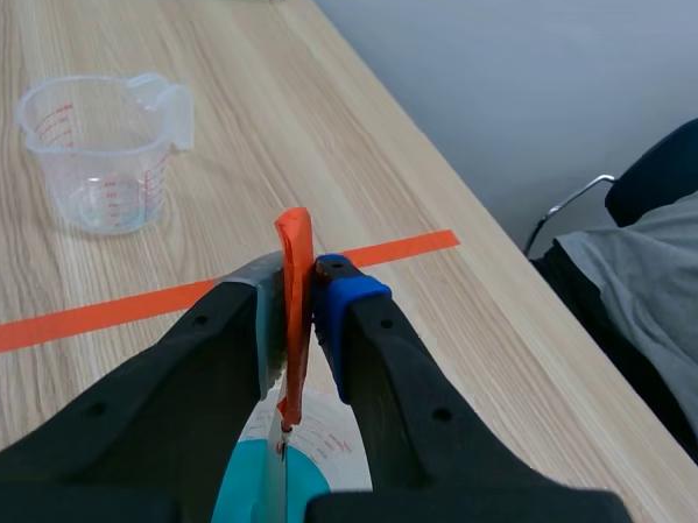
Operator: Find the depth of point (221, 248). I need it in cm. Use a full sentence.
Robot: Measured from the camera, point (221, 248) is 36.9cm away.
Operator: From the camera's point of view, is point (28, 291) more than 65cm away?
Robot: No
Operator: closer to camera: point (198, 33) or point (528, 176)? Use a full sentence.
Robot: Of point (198, 33) and point (528, 176), nearest the camera position is point (198, 33).
Operator: Please verify whether the lens is less than 50cm from point (614, 92).
Robot: No
Operator: Is point (566, 267) at less than 40cm from the camera?
Robot: No
